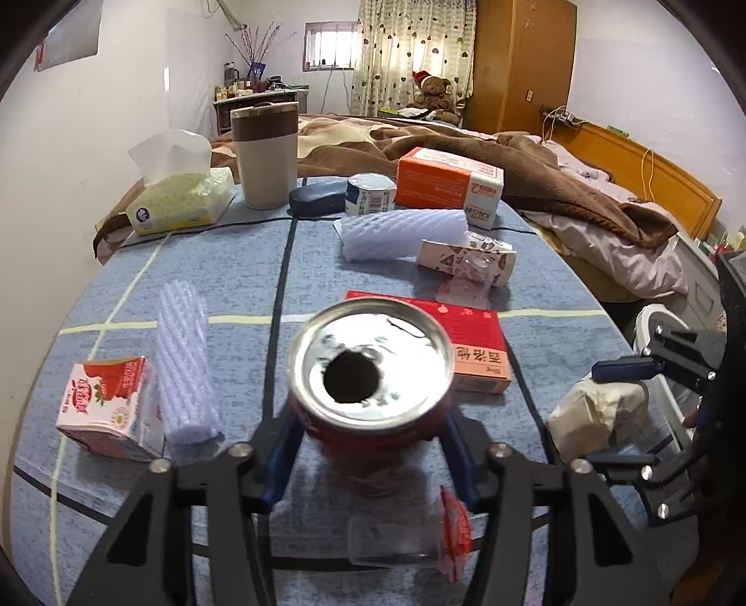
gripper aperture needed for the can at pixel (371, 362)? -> From the image, the width of the can at pixel (371, 362) is estimated at 48 mm.
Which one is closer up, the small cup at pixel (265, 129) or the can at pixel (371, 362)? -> Of the can at pixel (371, 362) and the small cup at pixel (265, 129), the one nearer the lens is the can.
